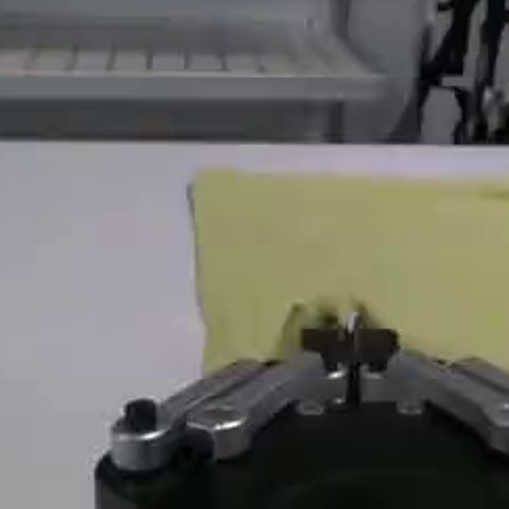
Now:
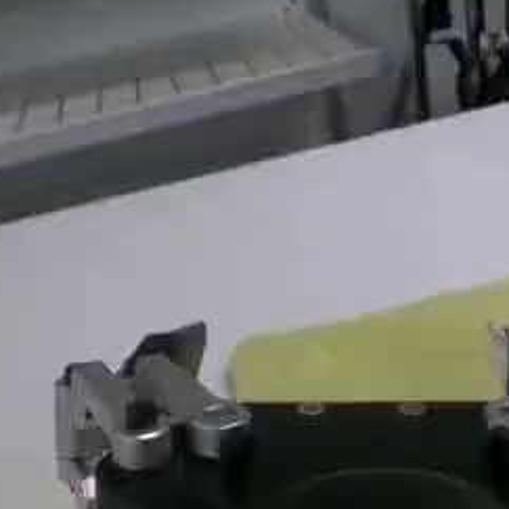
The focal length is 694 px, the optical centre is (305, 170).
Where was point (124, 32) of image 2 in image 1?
[152, 4]
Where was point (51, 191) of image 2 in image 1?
[45, 137]
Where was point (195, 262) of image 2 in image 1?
[149, 212]
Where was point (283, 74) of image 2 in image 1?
[289, 78]
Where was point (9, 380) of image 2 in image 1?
out of view
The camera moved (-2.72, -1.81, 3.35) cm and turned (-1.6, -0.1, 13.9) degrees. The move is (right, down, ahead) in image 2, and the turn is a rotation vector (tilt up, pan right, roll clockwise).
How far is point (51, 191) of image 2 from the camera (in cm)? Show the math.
In image 1: (45, 137)
Lens distortion: small
With the camera's turn undone = (45, 137) rotated by (1.6, 0.1, -13.9) degrees = (44, 181)
Disparity in y = 181 - 191 = -10 px
Pixels from centre = 181 - 170 = 11 px
Depth = (focal length × move down - pixels from centre × move ahead) / disparity = (694 × (-1.81) - 11 × 3.35) / (-10) = (-1256.14 - 36.85) / (-10) = -1292.99 / (-10) = 129.3 cm
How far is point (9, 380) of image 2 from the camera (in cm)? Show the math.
In image 1: out of view, so can't triangulate
Depth by eye ≈ 35.1 cm
